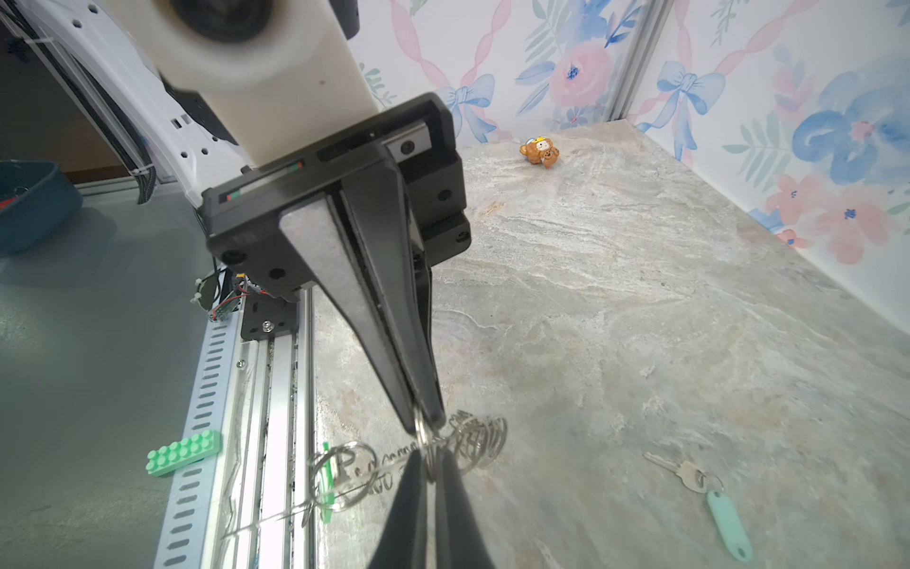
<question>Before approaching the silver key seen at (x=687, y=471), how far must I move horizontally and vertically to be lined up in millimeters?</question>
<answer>244 mm right / 201 mm down</answer>
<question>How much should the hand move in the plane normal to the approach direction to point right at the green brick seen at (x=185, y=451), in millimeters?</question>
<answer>249 mm left / 190 mm down</answer>
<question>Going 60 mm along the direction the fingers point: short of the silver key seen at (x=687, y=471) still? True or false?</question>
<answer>true</answer>
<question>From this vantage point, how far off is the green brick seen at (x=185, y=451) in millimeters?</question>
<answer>about 315 mm</answer>
